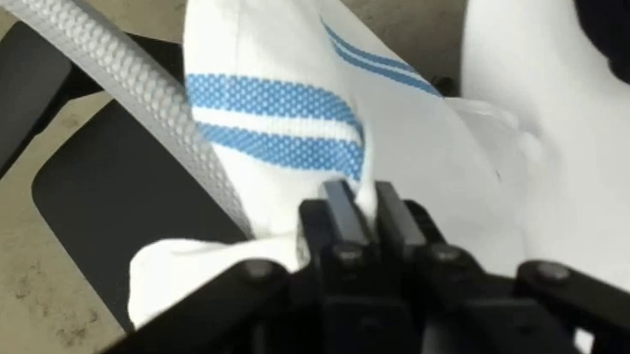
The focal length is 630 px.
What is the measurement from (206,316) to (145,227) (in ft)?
2.571

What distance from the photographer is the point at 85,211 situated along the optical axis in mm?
872

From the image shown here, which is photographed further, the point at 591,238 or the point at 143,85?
the point at 591,238

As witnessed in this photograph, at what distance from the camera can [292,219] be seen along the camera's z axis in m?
0.180

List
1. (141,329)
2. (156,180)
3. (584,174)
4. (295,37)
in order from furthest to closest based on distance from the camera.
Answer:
(156,180), (584,174), (295,37), (141,329)

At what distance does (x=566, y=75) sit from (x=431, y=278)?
0.384 metres

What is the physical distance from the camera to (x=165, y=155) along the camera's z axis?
83.3 cm

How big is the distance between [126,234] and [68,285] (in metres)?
0.603

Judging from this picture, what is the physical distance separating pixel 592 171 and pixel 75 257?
696 millimetres

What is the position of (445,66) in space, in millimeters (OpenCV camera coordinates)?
(231, -201, 1161)

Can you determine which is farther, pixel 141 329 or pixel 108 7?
pixel 108 7

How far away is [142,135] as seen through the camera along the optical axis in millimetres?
834

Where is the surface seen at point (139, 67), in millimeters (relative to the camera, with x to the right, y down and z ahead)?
(-59, -37, 205)

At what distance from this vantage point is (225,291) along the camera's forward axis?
0.376 feet

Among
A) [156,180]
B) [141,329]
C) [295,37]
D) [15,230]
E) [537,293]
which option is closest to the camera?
[141,329]

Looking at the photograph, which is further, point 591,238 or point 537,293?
point 591,238

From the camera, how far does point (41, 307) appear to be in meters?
1.391

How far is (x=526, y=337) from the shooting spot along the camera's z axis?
0.103 metres

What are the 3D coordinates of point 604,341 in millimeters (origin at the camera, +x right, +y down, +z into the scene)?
(50, 28, 117)

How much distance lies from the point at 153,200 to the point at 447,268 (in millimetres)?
761

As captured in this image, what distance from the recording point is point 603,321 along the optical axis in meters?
0.116

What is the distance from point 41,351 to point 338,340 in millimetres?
1506

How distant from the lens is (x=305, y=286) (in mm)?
128
